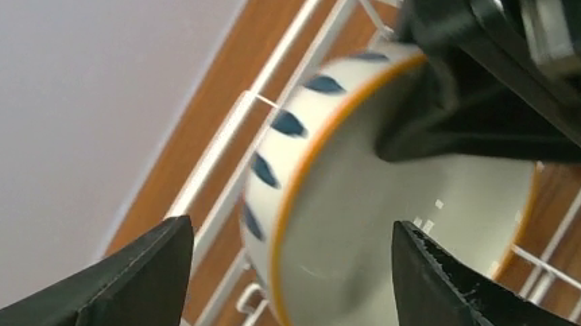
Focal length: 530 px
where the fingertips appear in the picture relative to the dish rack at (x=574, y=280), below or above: Above
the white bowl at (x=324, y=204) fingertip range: 0.042 m
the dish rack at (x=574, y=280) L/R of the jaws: Right
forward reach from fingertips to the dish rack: 0.068 m
